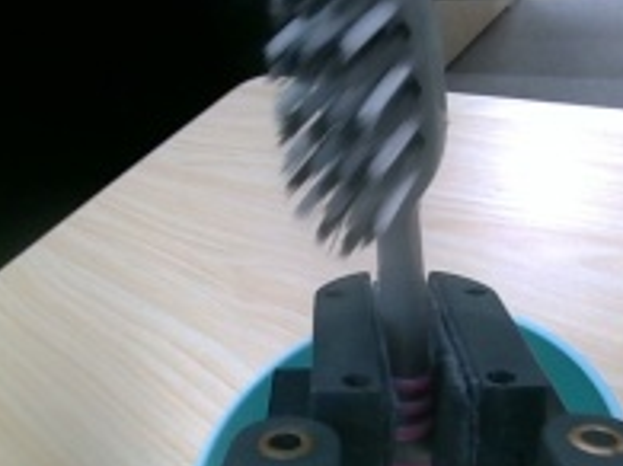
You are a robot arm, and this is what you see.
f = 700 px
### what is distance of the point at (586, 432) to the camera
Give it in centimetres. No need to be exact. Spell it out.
Seven centimetres

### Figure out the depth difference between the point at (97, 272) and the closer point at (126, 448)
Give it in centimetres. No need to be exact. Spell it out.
Twelve centimetres

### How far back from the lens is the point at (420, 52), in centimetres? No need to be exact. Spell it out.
Eight centimetres

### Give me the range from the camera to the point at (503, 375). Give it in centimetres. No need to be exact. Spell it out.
Eight centimetres

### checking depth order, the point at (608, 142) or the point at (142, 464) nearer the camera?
The point at (142, 464)

